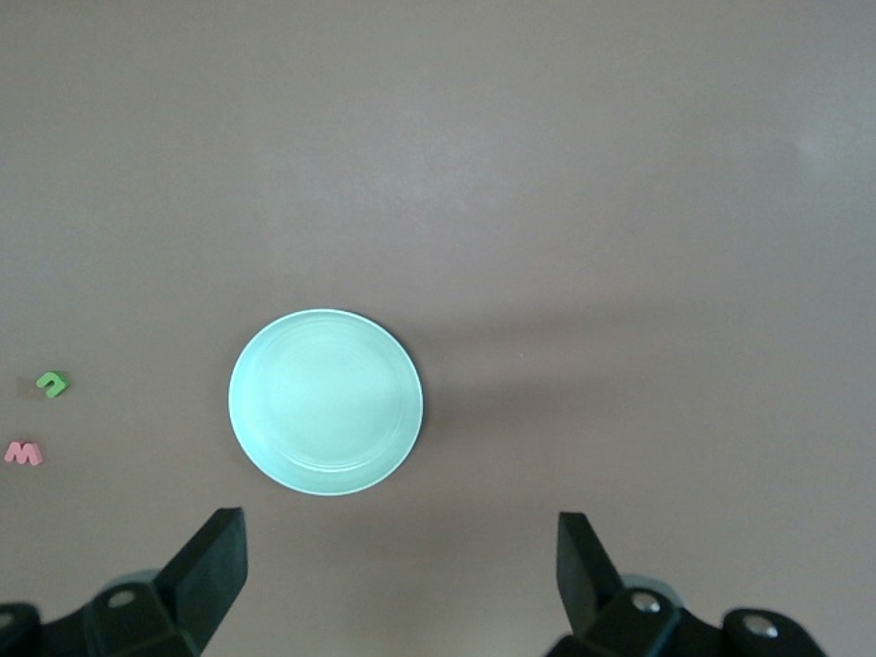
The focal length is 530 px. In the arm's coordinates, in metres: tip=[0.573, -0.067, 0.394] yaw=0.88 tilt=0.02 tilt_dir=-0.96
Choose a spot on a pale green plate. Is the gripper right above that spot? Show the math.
Pale green plate: at (325, 401)
Going straight down, the gripper lands at: (429, 337)
Gap right in the picture: about -0.112 m
Gap up in the picture: about -0.068 m
Picture right, in the arm's axes = (cos(yaw), sin(yaw)) = (cos(0.88), sin(0.88)) = (0.637, 0.771)
Picture up, in the arm's axes = (-sin(yaw), cos(yaw)) = (-0.771, 0.637)
Move = gap right * picture right + gap up * picture up = -0.112 * (0.637, 0.771) + (-0.068) * (-0.771, 0.637) = (-0.019, -0.130) m
New position = tip + move = (0.573, -0.067) + (-0.019, -0.130) = (0.554, -0.197) m
Distance to move = sqrt((-0.019)^2 + (-0.130)^2) = 0.131 m
Lined up (within 0.02 m)? 0.131 >= 0.02, so no
